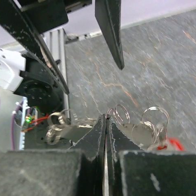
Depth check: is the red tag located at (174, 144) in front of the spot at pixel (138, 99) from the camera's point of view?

yes

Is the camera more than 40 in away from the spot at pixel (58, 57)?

no

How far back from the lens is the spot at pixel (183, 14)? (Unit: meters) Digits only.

0.54

